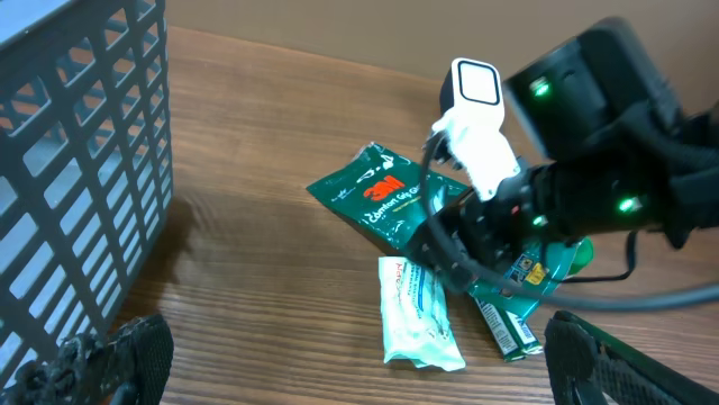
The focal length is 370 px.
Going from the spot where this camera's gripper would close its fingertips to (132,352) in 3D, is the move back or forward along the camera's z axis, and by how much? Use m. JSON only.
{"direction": "back", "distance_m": 0.018}

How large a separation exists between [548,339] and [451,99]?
55.7 centimetres

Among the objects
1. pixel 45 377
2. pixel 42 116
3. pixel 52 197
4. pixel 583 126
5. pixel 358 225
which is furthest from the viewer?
pixel 358 225

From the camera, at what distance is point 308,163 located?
0.497 m

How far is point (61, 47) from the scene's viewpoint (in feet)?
0.493

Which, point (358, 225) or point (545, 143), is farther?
point (358, 225)

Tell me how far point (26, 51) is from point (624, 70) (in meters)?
0.275

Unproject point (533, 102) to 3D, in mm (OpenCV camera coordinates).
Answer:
(107, -63, 226)

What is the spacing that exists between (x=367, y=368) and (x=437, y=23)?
1.932ft

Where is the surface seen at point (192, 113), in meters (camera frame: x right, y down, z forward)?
(-0.239, -0.128, 0.513)

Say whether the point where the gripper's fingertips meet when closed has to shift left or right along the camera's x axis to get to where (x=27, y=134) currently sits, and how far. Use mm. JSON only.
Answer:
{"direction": "left", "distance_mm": 135}

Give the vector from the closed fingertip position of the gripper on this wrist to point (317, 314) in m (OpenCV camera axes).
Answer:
(-0.043, 0.076, 0.266)

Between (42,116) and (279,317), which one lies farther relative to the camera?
(279,317)

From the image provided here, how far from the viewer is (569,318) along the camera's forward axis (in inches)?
3.41

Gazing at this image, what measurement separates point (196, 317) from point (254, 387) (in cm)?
8.4

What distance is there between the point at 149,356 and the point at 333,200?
1.229ft

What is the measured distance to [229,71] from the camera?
59.9cm

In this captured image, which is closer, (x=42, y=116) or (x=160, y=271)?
(x=42, y=116)

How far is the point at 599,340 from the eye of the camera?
77 mm

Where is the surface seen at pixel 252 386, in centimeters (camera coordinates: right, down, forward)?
(-9.2, 15.5, 30.7)

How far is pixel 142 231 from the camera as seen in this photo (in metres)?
0.315

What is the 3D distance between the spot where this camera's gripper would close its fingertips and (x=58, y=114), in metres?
0.168

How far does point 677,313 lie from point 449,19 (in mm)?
566

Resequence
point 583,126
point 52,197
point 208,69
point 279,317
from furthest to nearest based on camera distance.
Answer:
point 208,69 > point 279,317 > point 583,126 > point 52,197

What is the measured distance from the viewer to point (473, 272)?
295 mm

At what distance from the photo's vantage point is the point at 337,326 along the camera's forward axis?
35.7 cm

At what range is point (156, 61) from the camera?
264 mm
